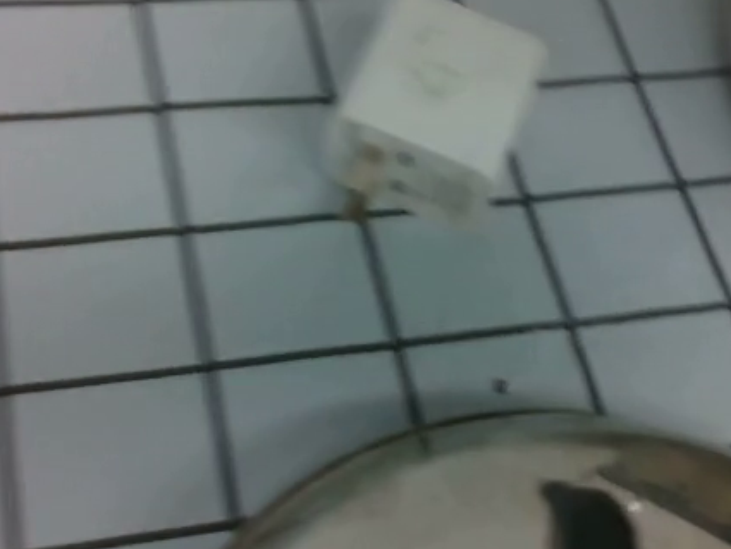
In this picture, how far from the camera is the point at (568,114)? 335 millimetres
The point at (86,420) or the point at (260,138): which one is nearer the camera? The point at (86,420)
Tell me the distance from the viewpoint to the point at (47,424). 252 millimetres
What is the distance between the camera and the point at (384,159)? 291 millimetres
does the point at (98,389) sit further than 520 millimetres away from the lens Nope
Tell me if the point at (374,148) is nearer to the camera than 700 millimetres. Yep
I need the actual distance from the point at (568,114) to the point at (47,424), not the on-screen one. 186 millimetres
